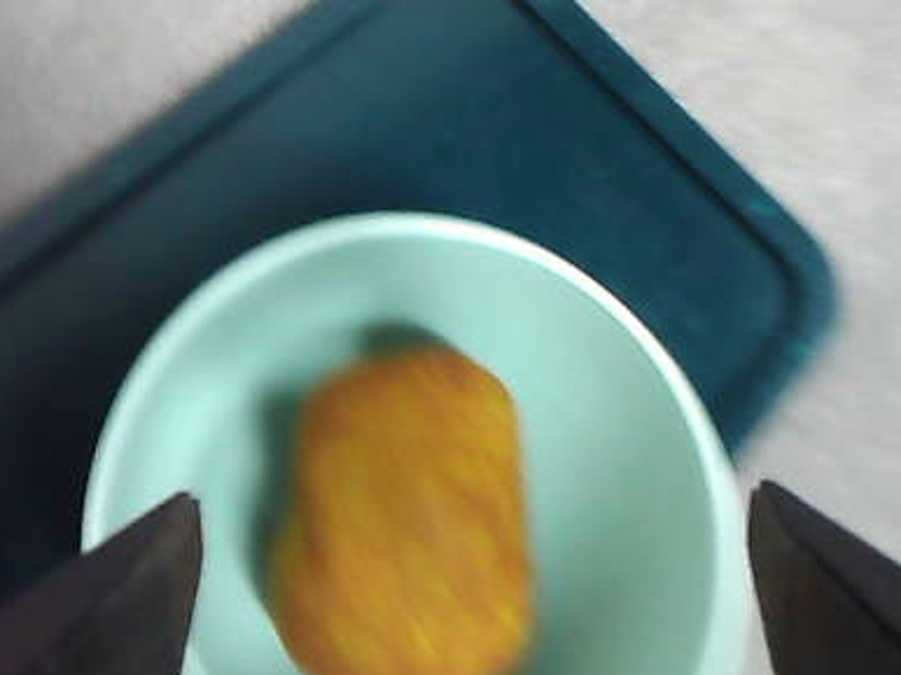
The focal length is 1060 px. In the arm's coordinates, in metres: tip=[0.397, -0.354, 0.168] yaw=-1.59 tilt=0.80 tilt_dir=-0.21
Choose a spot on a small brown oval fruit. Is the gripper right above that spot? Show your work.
Small brown oval fruit: at (402, 582)
Spot straight below the gripper: (395, 606)
Gap right in the image ≈ 0.001 m
Gap up in the image ≈ 0.004 m
Image right, in the arm's axes = (cos(yaw), sin(yaw)) = (cos(-1.59), sin(-1.59)) = (-0.019, -1.000)
Image up, in the arm's axes = (-sin(yaw), cos(yaw)) = (1.000, -0.019)
Move = gap right × image right + gap up × image up = 0.001 × (-0.019, -1.000) + 0.004 × (1.000, -0.019) = (0.004, -0.001) m
New position = tip + move = (0.397, -0.354) + (0.004, -0.001) = (0.401, -0.355) m
Length of the move = √(0.004² + (-0.001)²) = 0.004 m
Lined up (within 0.02 m)? 0.004 < 0.02, so yes
